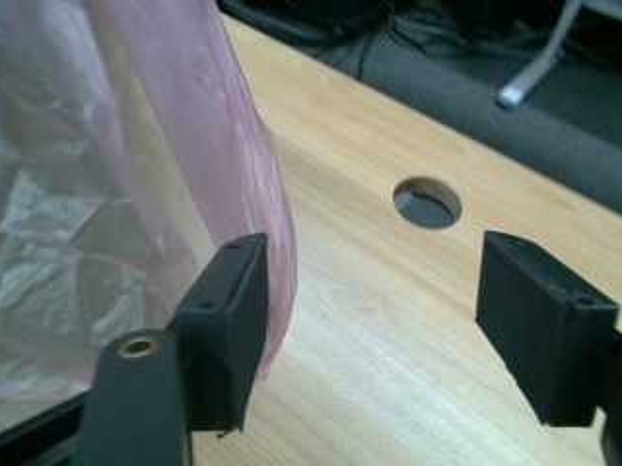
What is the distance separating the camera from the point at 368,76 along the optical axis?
1514 mm

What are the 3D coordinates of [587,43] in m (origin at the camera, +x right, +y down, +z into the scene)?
(1.133, -0.776, 1.644)

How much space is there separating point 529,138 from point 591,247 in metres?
1.242

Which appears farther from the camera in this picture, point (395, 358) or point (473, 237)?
point (473, 237)

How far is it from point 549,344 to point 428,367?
164 millimetres

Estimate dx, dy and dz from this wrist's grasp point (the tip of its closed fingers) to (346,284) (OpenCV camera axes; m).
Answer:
(0.006, 0.024, 0.142)

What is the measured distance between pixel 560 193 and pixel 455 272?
123mm

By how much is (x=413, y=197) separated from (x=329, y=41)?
1.453m

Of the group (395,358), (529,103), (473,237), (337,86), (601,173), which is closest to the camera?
(395,358)

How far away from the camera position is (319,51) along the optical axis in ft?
5.179

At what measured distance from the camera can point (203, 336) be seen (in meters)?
0.070

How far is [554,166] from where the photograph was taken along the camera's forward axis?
1.285 m

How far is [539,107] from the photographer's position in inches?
57.40

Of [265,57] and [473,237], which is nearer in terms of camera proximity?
[473,237]

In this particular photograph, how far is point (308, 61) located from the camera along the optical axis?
392 millimetres

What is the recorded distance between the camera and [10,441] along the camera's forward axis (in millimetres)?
58

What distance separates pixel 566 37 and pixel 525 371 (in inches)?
80.37

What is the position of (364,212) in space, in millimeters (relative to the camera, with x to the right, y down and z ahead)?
(37, -14, 288)

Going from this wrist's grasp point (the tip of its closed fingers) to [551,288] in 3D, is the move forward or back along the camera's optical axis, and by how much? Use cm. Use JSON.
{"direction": "back", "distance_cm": 3.9}

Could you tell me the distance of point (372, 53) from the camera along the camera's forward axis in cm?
160.4

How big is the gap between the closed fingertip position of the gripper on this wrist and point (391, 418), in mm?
132

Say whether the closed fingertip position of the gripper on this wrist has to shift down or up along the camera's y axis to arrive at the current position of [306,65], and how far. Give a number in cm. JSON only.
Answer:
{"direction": "up", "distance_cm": 16.1}

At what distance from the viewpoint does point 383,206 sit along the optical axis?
0.291m

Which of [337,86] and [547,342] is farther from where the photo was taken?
[337,86]

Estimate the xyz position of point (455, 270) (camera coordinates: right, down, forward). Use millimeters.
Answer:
(92, 24, 263)

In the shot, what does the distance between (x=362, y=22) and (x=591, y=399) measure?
1.711 m

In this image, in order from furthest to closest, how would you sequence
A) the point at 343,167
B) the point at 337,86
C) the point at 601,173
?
the point at 601,173, the point at 337,86, the point at 343,167
